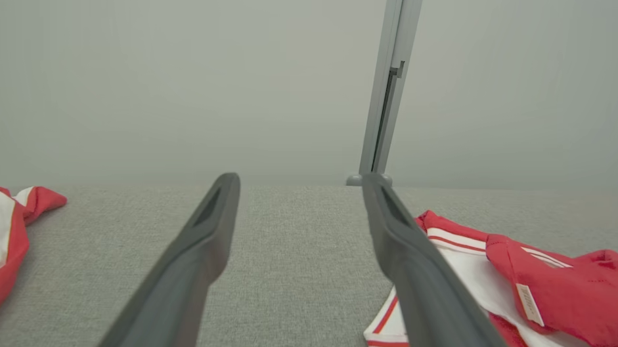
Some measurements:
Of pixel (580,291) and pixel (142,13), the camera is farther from pixel (142,13).
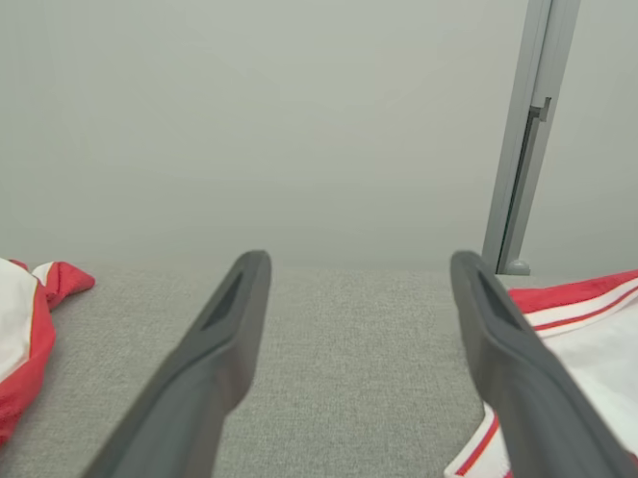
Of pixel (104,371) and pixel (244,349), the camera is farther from pixel (104,371).
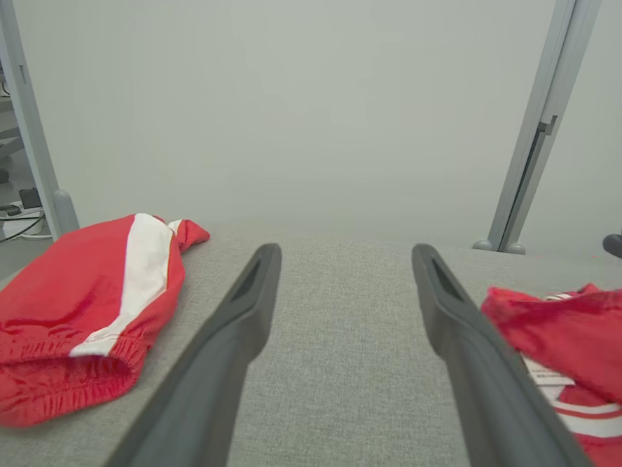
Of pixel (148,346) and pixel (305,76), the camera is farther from pixel (305,76).
